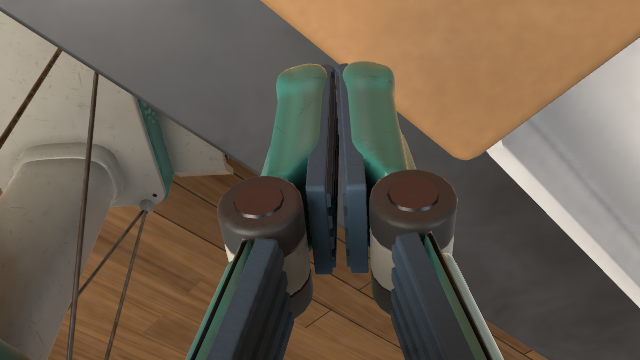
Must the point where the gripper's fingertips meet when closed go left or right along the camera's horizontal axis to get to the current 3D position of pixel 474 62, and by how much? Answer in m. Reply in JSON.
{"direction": "right", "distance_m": 0.045}

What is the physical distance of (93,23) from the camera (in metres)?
0.323

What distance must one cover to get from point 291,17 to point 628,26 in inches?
4.05

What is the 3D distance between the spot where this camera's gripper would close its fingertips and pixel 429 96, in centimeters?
7.3

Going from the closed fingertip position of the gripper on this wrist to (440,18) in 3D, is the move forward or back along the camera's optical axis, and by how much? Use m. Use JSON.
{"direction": "forward", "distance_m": 0.045}

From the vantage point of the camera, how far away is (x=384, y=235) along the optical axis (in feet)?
0.329

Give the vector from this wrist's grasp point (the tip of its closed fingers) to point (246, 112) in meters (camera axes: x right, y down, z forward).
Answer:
(-0.048, -0.032, 0.223)

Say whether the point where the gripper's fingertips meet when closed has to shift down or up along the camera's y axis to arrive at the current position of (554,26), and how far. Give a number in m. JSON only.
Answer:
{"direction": "up", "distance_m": 0.038}

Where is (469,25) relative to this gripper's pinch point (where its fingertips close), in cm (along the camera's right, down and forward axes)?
(4.2, -3.8, 4.6)

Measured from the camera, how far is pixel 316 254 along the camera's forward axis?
0.384ft

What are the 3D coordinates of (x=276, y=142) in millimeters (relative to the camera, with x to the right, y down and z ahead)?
(-9, -7, 118)

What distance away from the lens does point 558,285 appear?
1.506 ft

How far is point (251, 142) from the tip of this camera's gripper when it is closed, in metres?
0.242

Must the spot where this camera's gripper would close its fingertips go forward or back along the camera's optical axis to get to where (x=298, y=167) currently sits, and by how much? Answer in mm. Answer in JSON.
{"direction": "back", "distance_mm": 25}

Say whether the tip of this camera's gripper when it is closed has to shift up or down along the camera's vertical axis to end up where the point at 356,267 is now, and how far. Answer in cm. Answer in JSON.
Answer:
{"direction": "down", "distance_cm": 2.7}

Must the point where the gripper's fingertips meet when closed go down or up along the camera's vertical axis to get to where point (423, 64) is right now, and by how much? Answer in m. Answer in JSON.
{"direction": "up", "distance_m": 0.028}

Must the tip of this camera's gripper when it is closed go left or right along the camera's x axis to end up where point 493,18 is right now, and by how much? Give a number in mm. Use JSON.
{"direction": "right", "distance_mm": 48}

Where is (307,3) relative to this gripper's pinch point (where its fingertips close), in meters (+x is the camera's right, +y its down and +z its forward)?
(-0.008, -0.044, 0.042)
